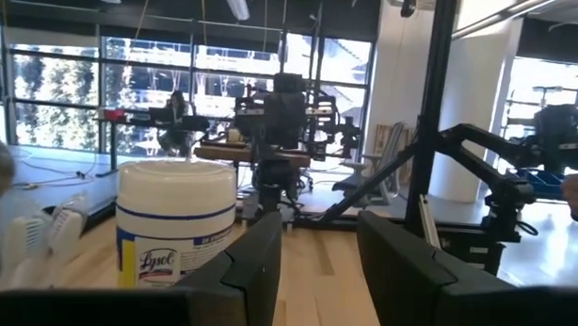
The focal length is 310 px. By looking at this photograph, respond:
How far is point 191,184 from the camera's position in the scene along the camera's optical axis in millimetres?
255

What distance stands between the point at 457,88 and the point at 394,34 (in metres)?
1.139

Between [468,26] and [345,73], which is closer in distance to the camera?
[468,26]

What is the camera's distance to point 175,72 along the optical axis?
4.612 m

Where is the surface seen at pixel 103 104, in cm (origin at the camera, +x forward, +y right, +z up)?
(462.1, -280.9, 88.8)

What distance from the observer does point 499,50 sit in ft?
11.744

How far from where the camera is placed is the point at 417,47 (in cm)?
419.0

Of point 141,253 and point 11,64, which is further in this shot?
point 11,64

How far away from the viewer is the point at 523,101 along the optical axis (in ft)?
14.371

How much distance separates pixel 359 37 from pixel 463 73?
59.61 inches

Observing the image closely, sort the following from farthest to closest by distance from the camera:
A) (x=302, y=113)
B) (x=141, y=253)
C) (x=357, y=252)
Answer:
(x=357, y=252), (x=302, y=113), (x=141, y=253)

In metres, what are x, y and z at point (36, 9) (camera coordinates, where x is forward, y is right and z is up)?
(4.449, -3.662, 2.216)

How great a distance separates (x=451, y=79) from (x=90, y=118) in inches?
201.75

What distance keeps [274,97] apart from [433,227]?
470 mm

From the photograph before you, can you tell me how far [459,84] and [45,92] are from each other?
5.841 metres

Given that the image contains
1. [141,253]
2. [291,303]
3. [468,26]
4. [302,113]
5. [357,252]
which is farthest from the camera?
[468,26]

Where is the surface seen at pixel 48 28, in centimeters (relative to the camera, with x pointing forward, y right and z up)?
(449.5, -353.0, 196.8)

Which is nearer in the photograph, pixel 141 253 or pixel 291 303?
pixel 141 253

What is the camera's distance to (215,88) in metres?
4.634

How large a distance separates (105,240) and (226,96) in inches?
167.10

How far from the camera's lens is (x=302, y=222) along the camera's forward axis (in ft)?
2.435

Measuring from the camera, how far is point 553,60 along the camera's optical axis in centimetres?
434.2

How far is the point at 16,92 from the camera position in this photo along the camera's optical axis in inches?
178.82
